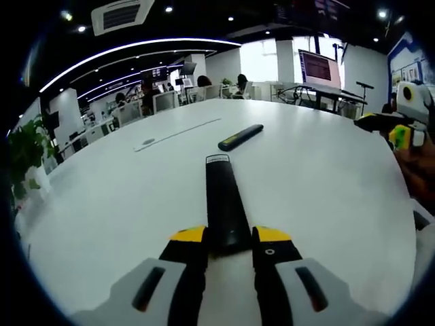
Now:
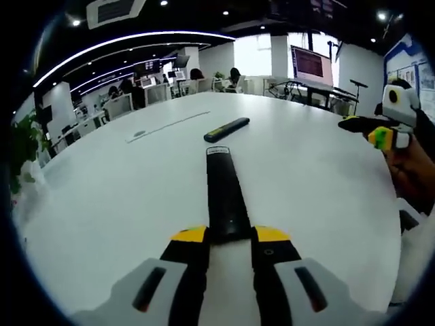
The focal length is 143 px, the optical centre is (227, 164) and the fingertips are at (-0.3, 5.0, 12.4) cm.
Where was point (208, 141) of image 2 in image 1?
[222, 149]
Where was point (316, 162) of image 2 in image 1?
[325, 167]
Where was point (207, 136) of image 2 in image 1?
[222, 144]
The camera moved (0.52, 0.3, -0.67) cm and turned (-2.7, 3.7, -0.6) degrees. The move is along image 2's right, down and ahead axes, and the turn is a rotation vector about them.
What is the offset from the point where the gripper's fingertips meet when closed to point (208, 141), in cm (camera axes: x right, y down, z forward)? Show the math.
In image 1: (222, 149)
Lens distortion: small
Without the rotation = (222, 149) rotated by (2.7, -3.7, 0.6) degrees = (213, 142)
Shift in x = 213 - 208 = 5 px, too small to triangulate
Depth: about 26.8 cm
Right of the camera: about -3.7 cm
Down from the camera: about -4.4 cm
From the fingertips = (right, down, depth) - fingertips = (-3.7, -4.4, 26.8) - (-0.3, 5.0, 12.4) = (-3.4, -9.4, 14.4) cm
Between the fingers? no
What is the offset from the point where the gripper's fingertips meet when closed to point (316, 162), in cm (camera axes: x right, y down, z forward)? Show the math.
In image 1: (325, 167)
Lens distortion: too large to triangulate
Depth: about 20.6 cm
Right of the camera: about 14.8 cm
Down from the camera: about -0.4 cm
From the fingertips = (right, down, depth) - fingertips = (14.8, -0.4, 20.6) - (-0.3, 5.0, 12.4) = (15.1, -5.4, 8.2) cm
Between the fingers? no
